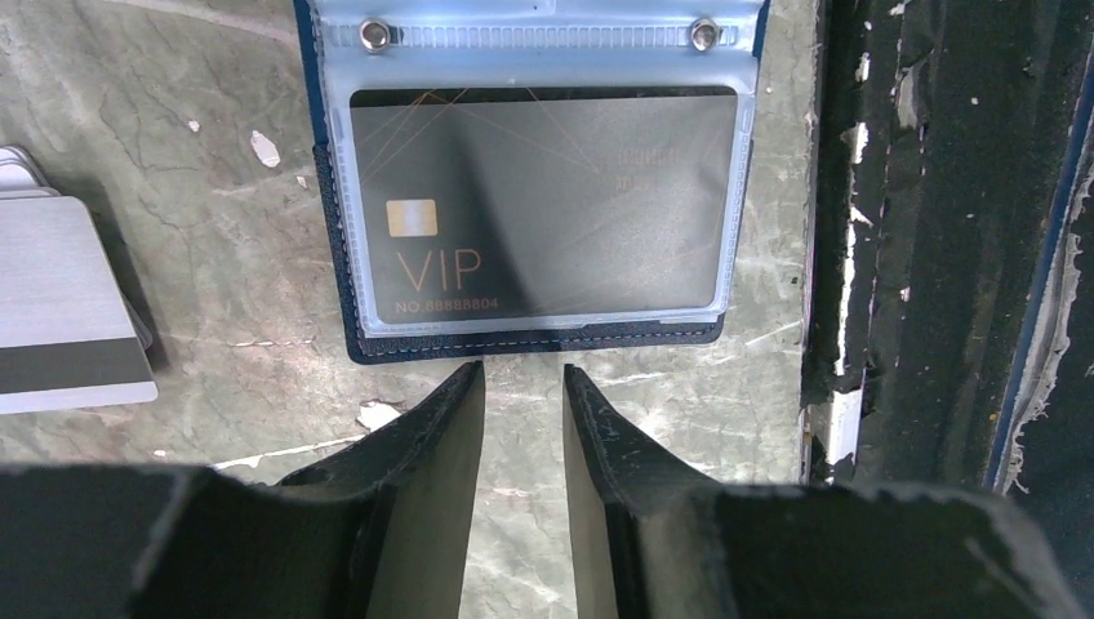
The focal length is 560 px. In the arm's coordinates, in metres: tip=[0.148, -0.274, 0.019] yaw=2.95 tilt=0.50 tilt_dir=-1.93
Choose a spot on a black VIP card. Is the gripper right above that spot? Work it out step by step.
Black VIP card: at (545, 190)
Going straight down, the gripper lands at: (520, 357)
Gap right in the picture ~ 0.006 m
Gap up in the picture ~ 0.050 m
Picture right, in the arm's axes = (cos(yaw), sin(yaw)) = (cos(2.95), sin(2.95)) = (-0.982, 0.190)
Picture up, in the arm's axes = (-sin(yaw), cos(yaw)) = (-0.190, -0.982)
Move = gap right * picture right + gap up * picture up = 0.006 * (-0.982, 0.190) + 0.050 * (-0.190, -0.982) = (-0.015, -0.048) m
Target = tip + move = (0.148, -0.274) + (-0.015, -0.048) = (0.133, -0.322) m
Length of the move = sqrt((-0.015)**2 + (-0.048)**2) = 0.050 m
Lined up (within 0.02 m)? 0.050 >= 0.02, so no
